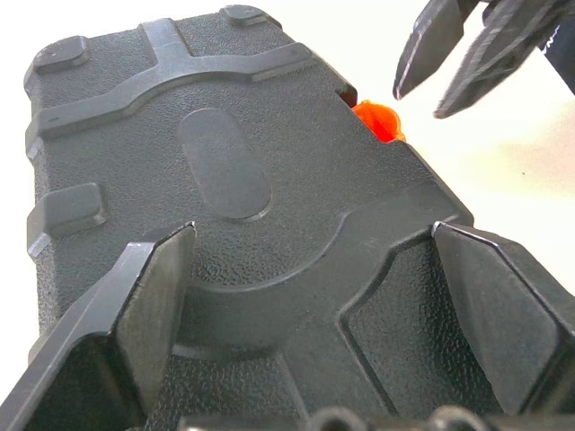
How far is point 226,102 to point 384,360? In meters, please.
approx. 0.110 meters
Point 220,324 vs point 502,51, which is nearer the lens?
point 220,324
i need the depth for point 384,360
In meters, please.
approx. 0.089 meters
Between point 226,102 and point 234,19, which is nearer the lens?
point 226,102
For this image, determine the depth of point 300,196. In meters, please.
approx. 0.117 meters
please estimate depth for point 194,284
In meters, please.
approx. 0.103 meters
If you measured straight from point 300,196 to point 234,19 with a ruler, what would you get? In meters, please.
approx. 0.113 meters
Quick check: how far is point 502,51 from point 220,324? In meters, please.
approx. 0.126 meters
